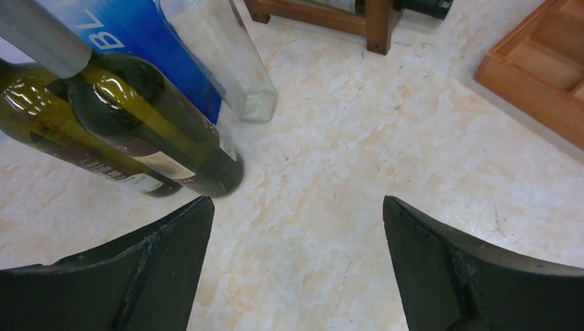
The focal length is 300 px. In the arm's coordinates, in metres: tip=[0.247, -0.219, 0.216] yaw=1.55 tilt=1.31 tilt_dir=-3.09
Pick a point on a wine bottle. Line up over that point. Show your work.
Wine bottle: pixel (39, 123)
Where the gripper would land: (341, 258)
Offset right in the picture: about -0.223 m
Offset up in the picture: about 0.087 m
Picture right, in the arm's axes = (cos(yaw), sin(yaw)) = (cos(1.55), sin(1.55)) = (0.021, 1.000)
Picture up, in the arm's axes = (-sin(yaw), cos(yaw)) = (-1.000, 0.021)
Move = offset right * picture right + offset up * picture up = -0.223 * (0.021, 1.000) + 0.087 * (-1.000, 0.021) = (-0.092, -0.221) m
Goal = tip + move = (0.247, -0.219) + (-0.092, -0.221) = (0.155, -0.440) m
Distance to move = sqrt((-0.092)^2 + (-0.221)^2) = 0.239 m
Lined up already (within 0.02 m)? 0.239 >= 0.02, so no
